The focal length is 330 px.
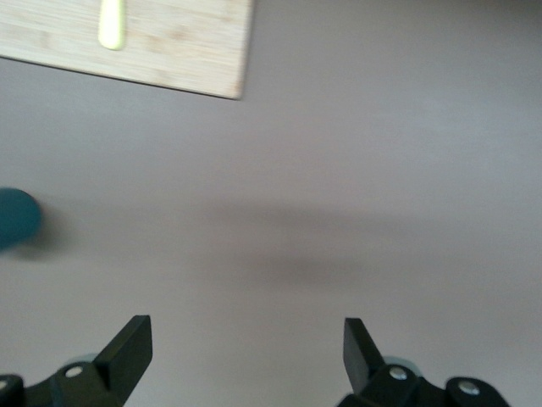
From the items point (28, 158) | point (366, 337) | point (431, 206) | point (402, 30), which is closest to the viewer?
point (366, 337)

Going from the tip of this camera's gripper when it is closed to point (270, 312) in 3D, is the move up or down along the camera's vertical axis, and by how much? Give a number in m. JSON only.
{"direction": "down", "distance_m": 0.109}

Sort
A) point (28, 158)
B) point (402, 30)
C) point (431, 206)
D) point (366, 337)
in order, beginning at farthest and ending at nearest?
1. point (431, 206)
2. point (402, 30)
3. point (28, 158)
4. point (366, 337)

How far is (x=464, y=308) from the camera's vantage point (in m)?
0.56

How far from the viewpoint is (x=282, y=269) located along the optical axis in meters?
0.50

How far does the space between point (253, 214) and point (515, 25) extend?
47.4cm

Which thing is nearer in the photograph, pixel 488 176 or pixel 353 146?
pixel 353 146

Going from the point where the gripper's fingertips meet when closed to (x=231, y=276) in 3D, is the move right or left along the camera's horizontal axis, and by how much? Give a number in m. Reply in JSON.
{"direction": "left", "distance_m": 0.052}

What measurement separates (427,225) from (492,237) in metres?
0.12

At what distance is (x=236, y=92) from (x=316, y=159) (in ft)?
0.48

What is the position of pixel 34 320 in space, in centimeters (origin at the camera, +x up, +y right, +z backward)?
(-16.5, -34.3, -46.6)

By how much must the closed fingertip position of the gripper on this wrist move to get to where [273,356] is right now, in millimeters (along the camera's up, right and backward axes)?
(-187, 11, -367)

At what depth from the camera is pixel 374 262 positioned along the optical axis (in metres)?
0.52

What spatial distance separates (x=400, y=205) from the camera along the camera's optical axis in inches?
20.06

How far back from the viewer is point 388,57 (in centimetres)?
46.3

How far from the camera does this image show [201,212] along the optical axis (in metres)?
0.47

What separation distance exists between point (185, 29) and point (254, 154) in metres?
0.18

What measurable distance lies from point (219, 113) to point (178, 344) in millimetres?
353

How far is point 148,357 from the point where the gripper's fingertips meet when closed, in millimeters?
49

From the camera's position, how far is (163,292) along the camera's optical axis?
484 mm

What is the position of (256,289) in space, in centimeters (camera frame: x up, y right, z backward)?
(-13.0, -2.6, -50.4)

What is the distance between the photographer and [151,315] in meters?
0.49

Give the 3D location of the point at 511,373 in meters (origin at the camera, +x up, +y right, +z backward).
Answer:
(-0.314, 0.445, -0.606)

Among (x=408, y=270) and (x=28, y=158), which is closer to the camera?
(x=28, y=158)

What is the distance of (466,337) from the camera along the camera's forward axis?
1.892 ft

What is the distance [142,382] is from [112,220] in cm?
26.3
